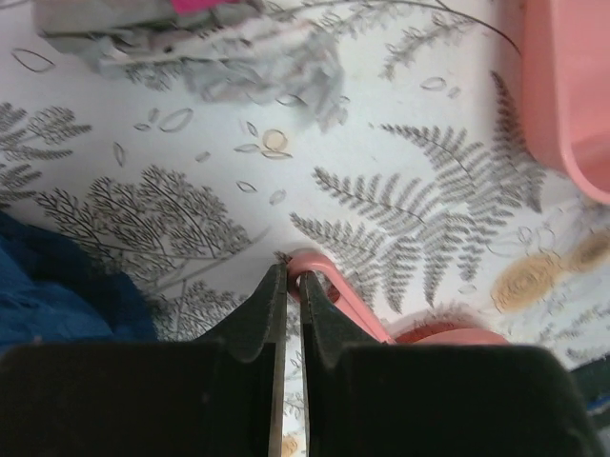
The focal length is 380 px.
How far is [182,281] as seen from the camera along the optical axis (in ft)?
0.483

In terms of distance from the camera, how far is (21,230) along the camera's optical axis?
0.374 ft

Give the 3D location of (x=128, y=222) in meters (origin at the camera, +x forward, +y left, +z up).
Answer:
(0.129, 0.059, 0.003)

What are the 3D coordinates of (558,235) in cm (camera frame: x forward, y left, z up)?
(18.5, -13.0, -0.2)

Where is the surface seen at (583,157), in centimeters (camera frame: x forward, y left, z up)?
(15.2, -11.8, 3.1)

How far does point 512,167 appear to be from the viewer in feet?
0.511

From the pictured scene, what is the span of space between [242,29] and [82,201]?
2.99 inches

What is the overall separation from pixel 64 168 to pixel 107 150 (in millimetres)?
14

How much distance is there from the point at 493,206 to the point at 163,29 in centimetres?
14.6

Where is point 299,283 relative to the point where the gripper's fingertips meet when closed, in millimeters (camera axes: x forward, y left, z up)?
(4, -2, -3)

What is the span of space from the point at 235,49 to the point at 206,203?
0.182 ft

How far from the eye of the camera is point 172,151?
12.0 centimetres

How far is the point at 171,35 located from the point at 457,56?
9.3 centimetres

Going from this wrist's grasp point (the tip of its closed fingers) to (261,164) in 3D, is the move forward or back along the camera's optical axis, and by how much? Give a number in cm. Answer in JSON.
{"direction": "back", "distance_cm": 2.0}

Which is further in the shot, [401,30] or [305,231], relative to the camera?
[305,231]

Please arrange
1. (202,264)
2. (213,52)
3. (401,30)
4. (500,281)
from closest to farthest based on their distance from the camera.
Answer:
1. (213,52)
2. (401,30)
3. (202,264)
4. (500,281)

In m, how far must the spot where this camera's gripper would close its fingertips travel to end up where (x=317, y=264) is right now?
0.011

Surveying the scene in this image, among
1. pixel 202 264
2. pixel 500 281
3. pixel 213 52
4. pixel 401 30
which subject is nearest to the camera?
pixel 213 52

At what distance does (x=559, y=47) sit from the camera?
0.383 feet

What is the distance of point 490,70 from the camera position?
5.15 inches

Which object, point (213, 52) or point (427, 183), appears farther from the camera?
point (427, 183)

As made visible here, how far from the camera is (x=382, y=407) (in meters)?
0.034

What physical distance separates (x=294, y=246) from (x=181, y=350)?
116 mm

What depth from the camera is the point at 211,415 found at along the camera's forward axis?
4.1 centimetres

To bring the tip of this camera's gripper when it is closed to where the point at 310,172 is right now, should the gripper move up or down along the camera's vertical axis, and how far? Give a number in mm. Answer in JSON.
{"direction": "up", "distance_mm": 39}

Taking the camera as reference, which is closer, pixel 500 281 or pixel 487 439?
pixel 487 439

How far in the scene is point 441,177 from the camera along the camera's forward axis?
15.0 centimetres
